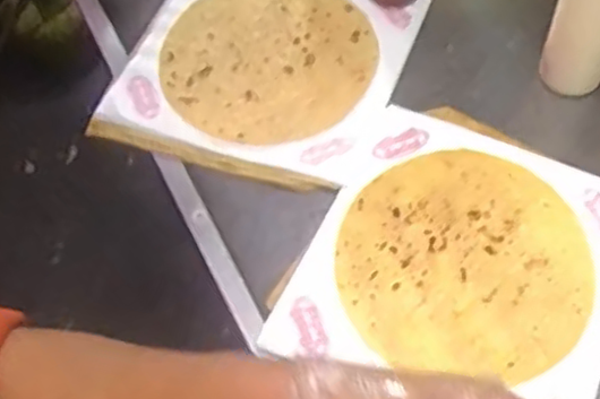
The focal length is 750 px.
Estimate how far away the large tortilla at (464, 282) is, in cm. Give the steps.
Endpoints: (334, 269), (595, 269)
True size ≈ 21.7 cm
Apparent size = 595 - 334 = 261 px
Distance = focal length * true size / apparent size = 750 * 21.7 / 261 = 62.4 cm
